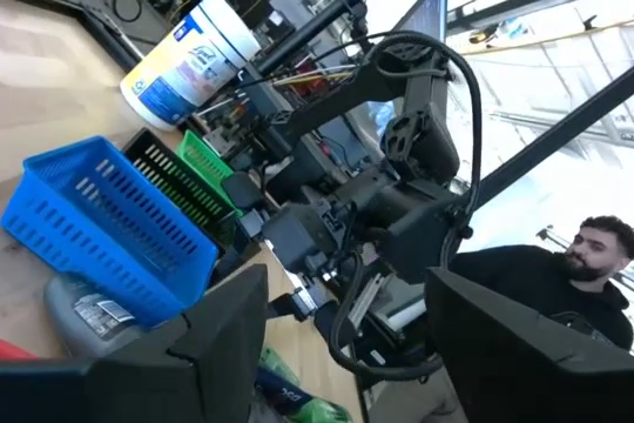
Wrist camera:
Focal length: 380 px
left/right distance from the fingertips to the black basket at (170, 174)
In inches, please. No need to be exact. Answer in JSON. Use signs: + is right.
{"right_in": -7}
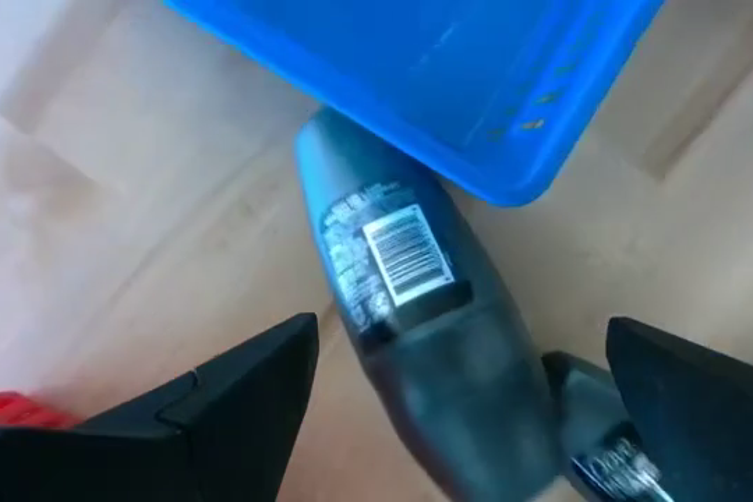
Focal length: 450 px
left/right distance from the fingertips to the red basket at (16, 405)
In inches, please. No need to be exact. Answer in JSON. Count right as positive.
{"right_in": -5}
